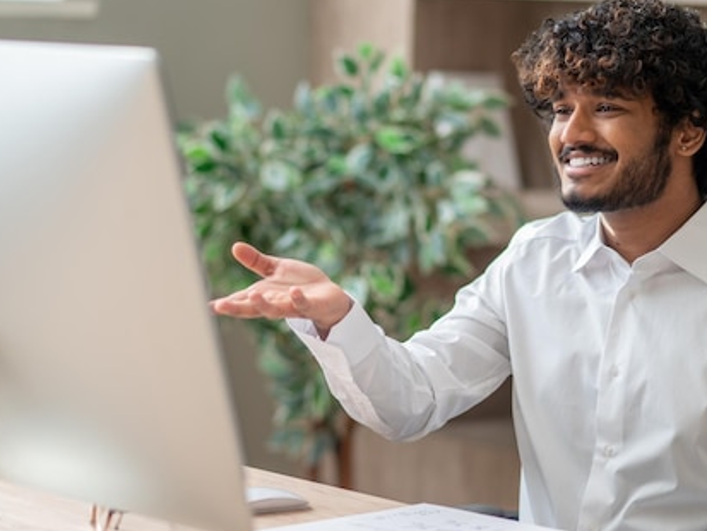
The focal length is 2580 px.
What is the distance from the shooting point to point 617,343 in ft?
10.0

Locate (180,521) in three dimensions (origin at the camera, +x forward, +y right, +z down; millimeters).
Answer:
(2033, -136, 202)

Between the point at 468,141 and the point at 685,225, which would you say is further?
the point at 468,141

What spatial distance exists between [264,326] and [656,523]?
2.33 metres

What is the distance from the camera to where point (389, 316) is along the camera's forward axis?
5.29 m

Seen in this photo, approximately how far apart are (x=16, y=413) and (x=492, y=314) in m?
1.22

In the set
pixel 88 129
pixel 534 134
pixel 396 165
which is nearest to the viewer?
pixel 88 129

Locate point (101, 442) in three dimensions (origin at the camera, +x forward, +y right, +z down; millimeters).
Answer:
(2069, -202, 142)

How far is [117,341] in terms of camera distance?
199 cm

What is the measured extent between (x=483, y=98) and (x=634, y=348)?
225 centimetres

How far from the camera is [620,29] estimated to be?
2995mm

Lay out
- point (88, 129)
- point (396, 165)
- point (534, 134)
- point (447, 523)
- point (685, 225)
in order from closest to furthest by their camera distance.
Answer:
point (88, 129), point (447, 523), point (685, 225), point (396, 165), point (534, 134)

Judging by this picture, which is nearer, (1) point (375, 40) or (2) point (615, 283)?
(2) point (615, 283)

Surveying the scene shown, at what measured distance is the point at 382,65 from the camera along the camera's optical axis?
19.0ft

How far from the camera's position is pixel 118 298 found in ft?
6.48

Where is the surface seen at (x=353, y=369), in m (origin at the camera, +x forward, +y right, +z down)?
(2.91, 0.00, 0.12)

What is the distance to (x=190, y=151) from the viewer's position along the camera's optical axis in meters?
5.14

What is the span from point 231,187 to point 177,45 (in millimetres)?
740

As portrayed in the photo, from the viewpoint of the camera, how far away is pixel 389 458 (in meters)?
5.92

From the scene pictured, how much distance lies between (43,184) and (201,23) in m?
3.85

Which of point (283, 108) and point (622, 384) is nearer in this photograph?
point (622, 384)

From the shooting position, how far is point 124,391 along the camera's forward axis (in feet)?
6.59

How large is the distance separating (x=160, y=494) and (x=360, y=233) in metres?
3.18
